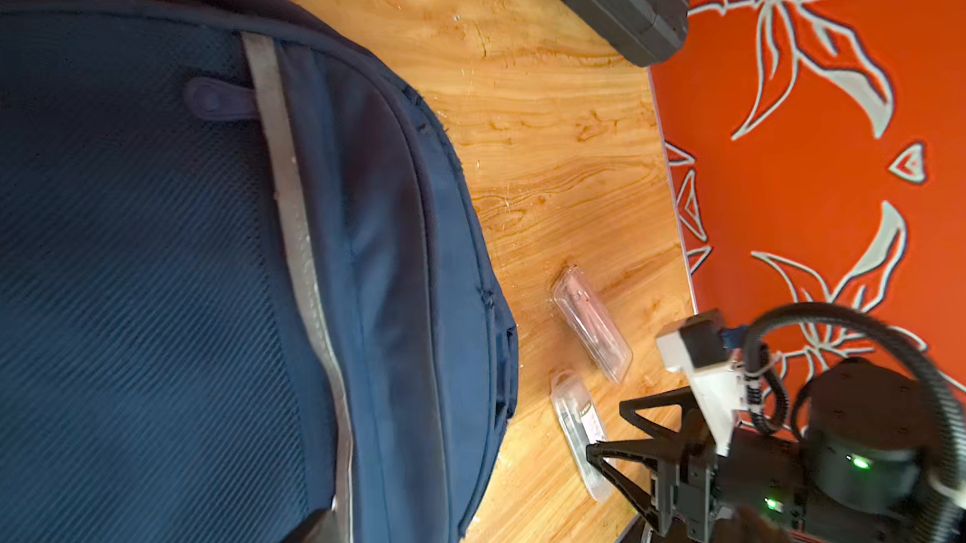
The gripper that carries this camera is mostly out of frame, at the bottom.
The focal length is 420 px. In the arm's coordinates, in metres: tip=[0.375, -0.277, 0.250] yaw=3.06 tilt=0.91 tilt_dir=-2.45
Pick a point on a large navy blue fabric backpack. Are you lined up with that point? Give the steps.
Large navy blue fabric backpack: pixel (218, 329)
Spot straight below the gripper: (325, 439)
Offset right in the picture ≈ -0.042 m
Offset up in the picture ≈ 0.046 m
Picture right, in the arm's axes = (cos(yaw), sin(yaw)) = (cos(3.06), sin(3.06)) = (-0.997, 0.082)
Picture up, in the arm's axes = (-sin(yaw), cos(yaw)) = (-0.082, -0.997)
Move = offset right * picture right + offset up * picture up = -0.042 * (-0.997, 0.082) + 0.046 * (-0.082, -0.997) = (0.038, -0.049) m
Target = tip + move = (0.375, -0.277) + (0.038, -0.049) = (0.413, -0.326) m
Distance to move = sqrt(0.038^2 + (-0.049)^2) = 0.062 m
Lined up (within 0.02 m)? 0.062 >= 0.02, so no
